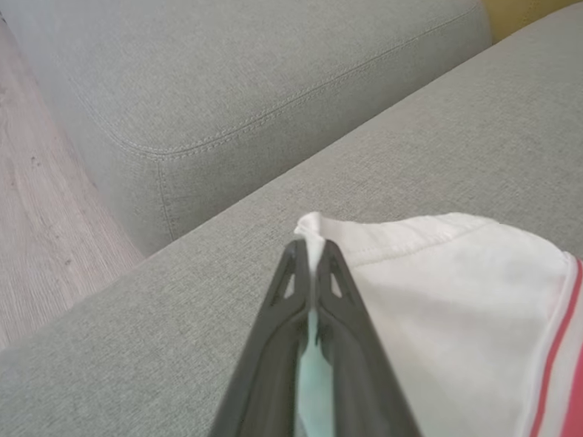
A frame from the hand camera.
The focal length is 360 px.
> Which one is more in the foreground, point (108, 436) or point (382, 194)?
Point (108, 436).
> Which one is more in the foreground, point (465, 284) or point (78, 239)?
Point (465, 284).
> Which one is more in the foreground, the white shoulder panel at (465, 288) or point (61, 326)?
The white shoulder panel at (465, 288).
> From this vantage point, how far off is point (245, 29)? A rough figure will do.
41 centimetres.
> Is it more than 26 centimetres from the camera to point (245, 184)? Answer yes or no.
Yes.
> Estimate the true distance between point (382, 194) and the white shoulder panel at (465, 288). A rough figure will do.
9 centimetres.
